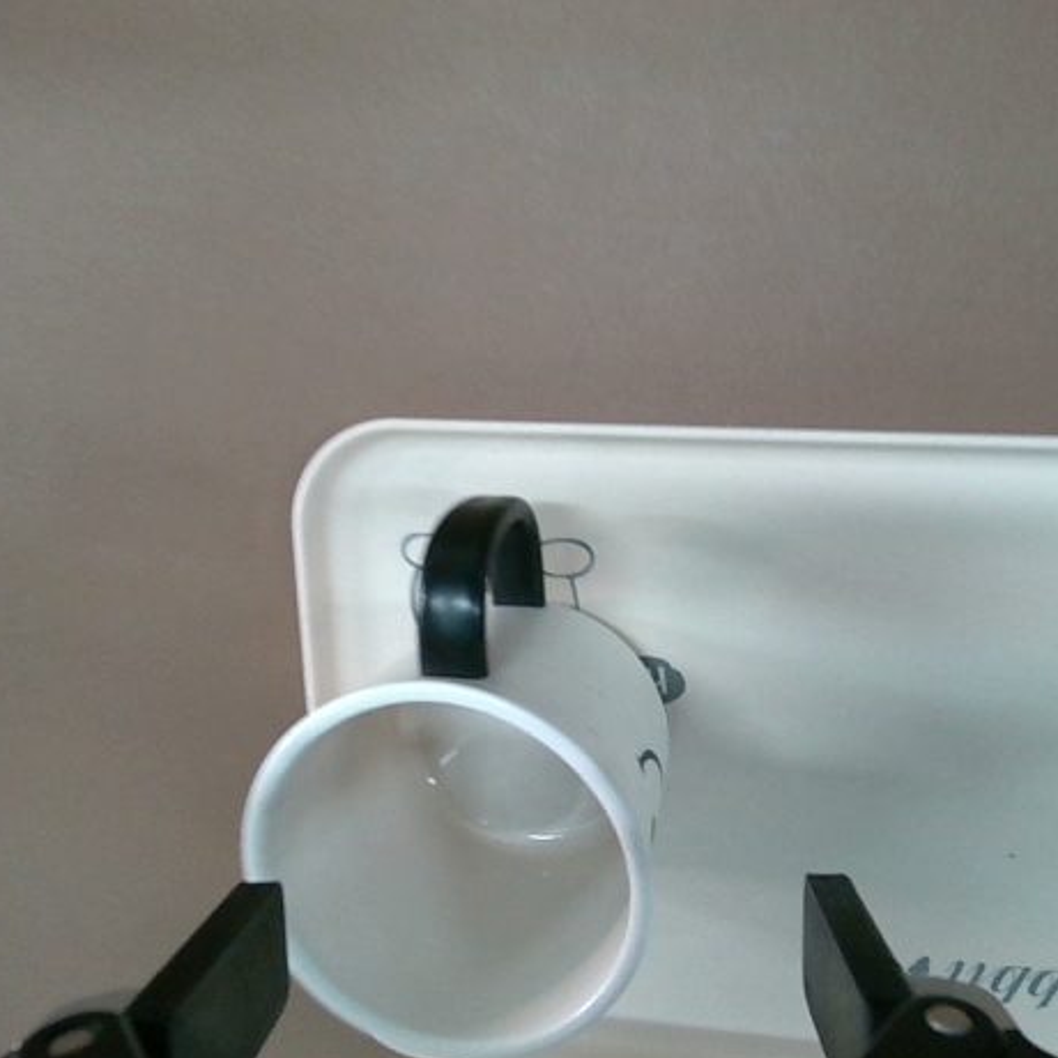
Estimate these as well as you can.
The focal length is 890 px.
Along the horizontal axis of the image, is the tray near [1008, 679] left or right of the cup?

right

In this gripper camera view, is the cup narrow enough to fit between fingers that open to 3.9 centimetres? Write 1 for yes and 0 for no.

0

